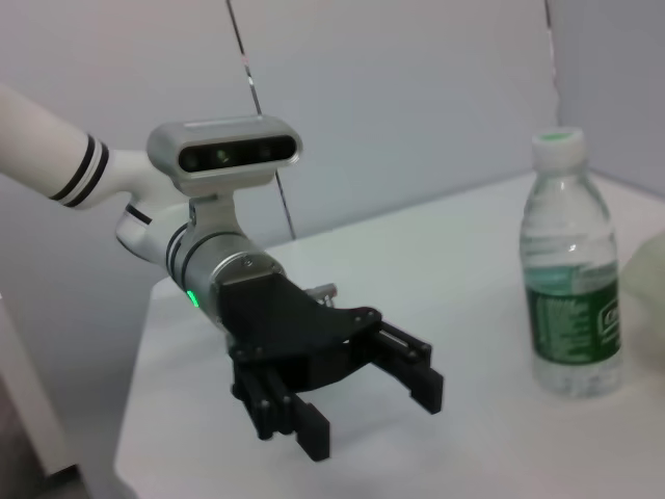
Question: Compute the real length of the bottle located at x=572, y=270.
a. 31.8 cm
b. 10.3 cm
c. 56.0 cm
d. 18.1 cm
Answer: d

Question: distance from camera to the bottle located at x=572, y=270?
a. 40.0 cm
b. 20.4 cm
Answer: a

